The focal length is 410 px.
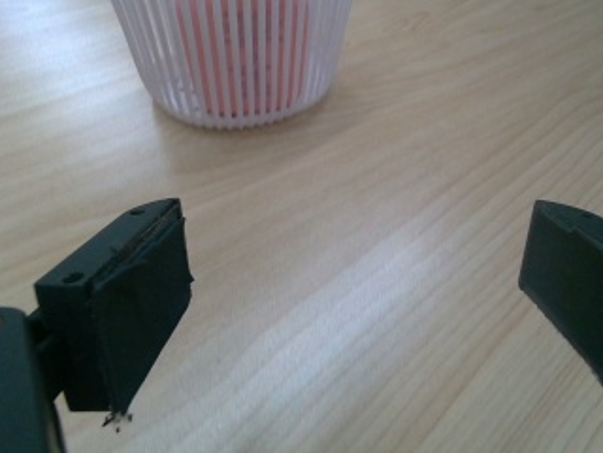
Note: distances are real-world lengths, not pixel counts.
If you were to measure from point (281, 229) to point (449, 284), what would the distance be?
8.9cm

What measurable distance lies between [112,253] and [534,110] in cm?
30.7

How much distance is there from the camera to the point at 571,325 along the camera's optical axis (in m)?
0.08

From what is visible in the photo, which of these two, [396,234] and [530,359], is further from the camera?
[396,234]

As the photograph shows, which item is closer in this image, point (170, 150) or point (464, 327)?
point (464, 327)

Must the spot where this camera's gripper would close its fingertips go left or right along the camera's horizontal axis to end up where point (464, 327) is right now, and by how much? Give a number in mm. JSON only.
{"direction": "right", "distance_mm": 58}

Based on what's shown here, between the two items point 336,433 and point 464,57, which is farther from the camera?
point 464,57

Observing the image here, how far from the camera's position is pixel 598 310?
0.235 ft

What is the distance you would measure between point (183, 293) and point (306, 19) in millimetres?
170

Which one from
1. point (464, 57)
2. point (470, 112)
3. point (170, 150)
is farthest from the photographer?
point (464, 57)

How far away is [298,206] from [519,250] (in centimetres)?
12.1

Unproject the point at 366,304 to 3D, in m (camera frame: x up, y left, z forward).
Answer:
(-0.037, -0.031, 0.190)

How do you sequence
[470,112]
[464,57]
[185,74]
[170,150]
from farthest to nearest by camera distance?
[464,57] → [470,112] → [170,150] → [185,74]

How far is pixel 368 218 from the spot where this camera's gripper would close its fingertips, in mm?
112

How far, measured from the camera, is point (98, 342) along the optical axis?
0.07m

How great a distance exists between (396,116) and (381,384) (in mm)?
179

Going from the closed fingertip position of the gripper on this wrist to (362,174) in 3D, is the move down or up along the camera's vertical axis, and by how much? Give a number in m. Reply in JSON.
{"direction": "up", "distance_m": 0.033}

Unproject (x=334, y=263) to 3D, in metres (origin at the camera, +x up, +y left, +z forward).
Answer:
(-0.018, -0.017, 0.203)

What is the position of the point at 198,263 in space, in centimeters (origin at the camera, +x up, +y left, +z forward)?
(-1.8, 4.9, 20.1)

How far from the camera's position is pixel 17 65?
0.951 feet

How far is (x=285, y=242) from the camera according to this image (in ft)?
0.69

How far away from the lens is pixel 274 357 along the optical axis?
0.17 metres

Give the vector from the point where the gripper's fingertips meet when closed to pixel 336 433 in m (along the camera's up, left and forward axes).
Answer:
(-0.078, 0.004, 0.047)

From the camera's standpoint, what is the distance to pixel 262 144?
0.25m

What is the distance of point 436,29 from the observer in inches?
13.79

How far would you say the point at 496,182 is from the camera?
24.2 cm

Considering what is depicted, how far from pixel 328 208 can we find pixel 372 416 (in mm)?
107
